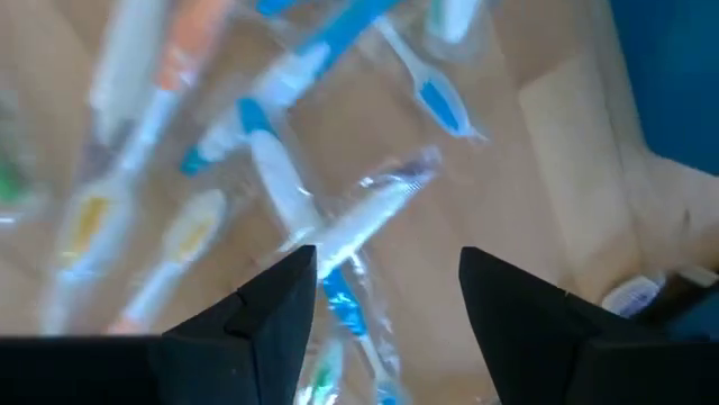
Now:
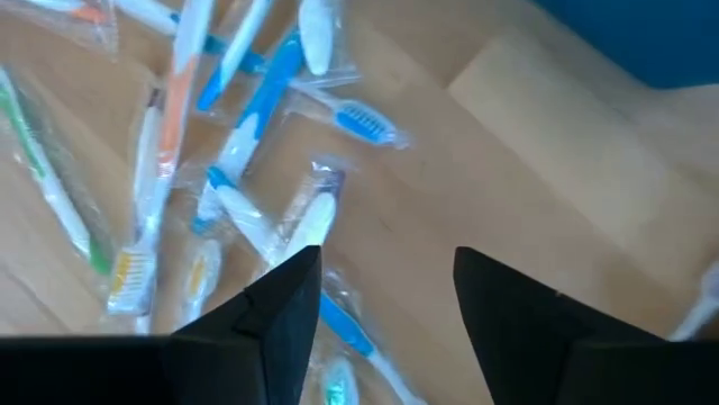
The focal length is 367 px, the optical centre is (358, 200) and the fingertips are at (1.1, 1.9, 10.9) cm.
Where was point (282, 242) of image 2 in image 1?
[325, 222]
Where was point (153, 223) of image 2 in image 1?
[138, 153]
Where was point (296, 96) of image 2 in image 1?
[371, 35]
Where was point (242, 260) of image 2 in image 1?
[253, 225]
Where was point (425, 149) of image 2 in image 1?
[481, 150]
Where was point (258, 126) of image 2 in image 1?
[324, 62]
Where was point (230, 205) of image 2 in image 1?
[265, 160]
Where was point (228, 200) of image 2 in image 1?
[263, 154]
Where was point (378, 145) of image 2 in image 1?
[454, 136]
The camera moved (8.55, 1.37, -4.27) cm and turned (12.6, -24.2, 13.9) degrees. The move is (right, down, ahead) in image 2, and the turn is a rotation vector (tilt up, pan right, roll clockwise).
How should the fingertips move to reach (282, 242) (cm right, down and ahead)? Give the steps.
Same point in image 1: (325, 222)
Lens distortion: small
With the camera's turn undone = (325, 222) rotated by (-12.6, 24.2, -13.9) degrees = (504, 298)
Shift in x = 504 - 282 = 222 px
Pixels from centre = 504 - 358 = 146 px
Depth = (focal length * move right - pixels from centre * move ahead) / shift = (367 * 8.55 - 146 * (-4.27)) / 222 = (3137.85 - (-623.42)) / 222 = 3761.27 / 222 = 16.9 cm
Right of the camera = (x - centre x) * depth / focal length = (282 - 358) * 16.9 / 367 = -3.5 cm
Down from the camera = (y - centre y) * depth / focal length = (242 - 200) * 16.9 / 367 = 1.9 cm
From the fingertips = (right, down, depth) - fingertips = (-3.5, 1.9, 16.9) - (1.1, 1.9, 10.9) = (-4.6, 0.0, 6.0) cm
Between the fingers? no
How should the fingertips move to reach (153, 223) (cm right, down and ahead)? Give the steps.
Same point in image 1: (138, 153)
Lens distortion: small
With the camera's turn undone = (138, 153) rotated by (-12.6, 24.2, -13.9) degrees = (318, 265)
Shift in x = 318 - 153 = 165 px
Pixels from centre = 318 - 358 = -40 px
Depth = (focal length * move right - pixels from centre * move ahead) / shift = (367 * 8.55 - (-40) * (-4.27)) / 165 = (3137.85 - 170.8) / 165 = 2967.05 / 165 = 18.0 cm
Right of the camera = (x - centre x) * depth / focal length = (153 - 358) * 18.0 / 367 = -10.1 cm
Down from the camera = (y - centre y) * depth / focal length = (223 - 200) * 18.0 / 367 = 1.1 cm
From the fingertips = (right, down, depth) - fingertips = (-10.1, 1.1, 18.0) - (1.1, 1.9, 10.9) = (-11.2, -0.8, 7.1) cm
Between the fingers? no
